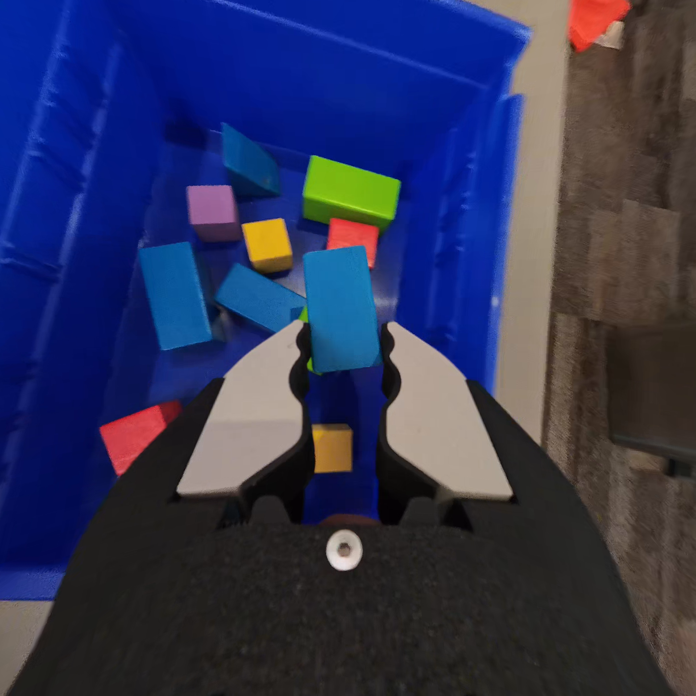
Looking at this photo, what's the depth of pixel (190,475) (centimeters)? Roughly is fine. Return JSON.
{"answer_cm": 6}
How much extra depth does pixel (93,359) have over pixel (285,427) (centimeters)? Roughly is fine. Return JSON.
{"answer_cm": 9}
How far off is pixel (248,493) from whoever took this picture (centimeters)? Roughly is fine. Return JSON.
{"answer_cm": 6}
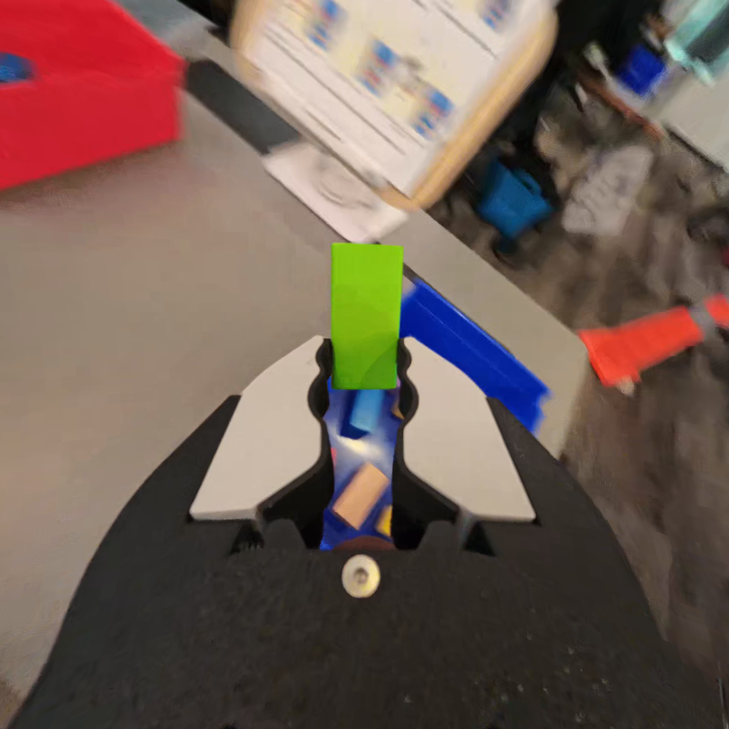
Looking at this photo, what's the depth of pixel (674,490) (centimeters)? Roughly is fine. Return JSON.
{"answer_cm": 147}
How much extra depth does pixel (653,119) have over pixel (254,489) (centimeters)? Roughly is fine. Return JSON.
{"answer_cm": 141}
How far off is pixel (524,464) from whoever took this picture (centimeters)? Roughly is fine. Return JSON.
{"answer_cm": 7}
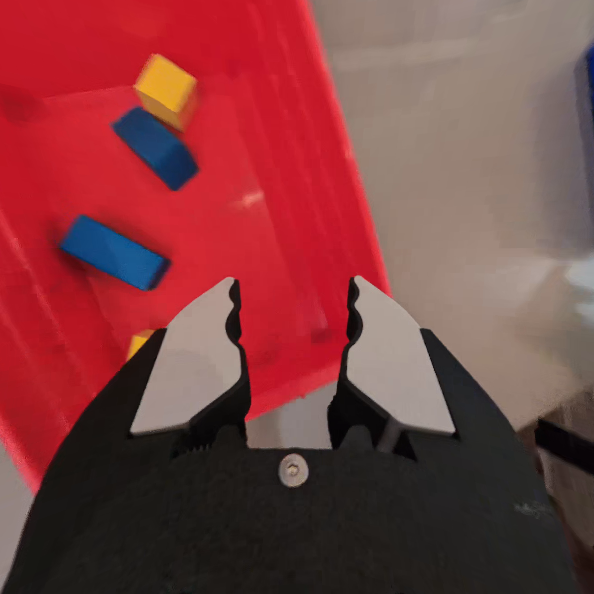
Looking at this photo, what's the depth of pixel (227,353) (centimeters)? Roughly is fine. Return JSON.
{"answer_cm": 8}
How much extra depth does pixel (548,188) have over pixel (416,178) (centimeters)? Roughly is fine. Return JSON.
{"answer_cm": 5}
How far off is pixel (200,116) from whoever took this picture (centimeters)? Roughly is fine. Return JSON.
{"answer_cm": 22}
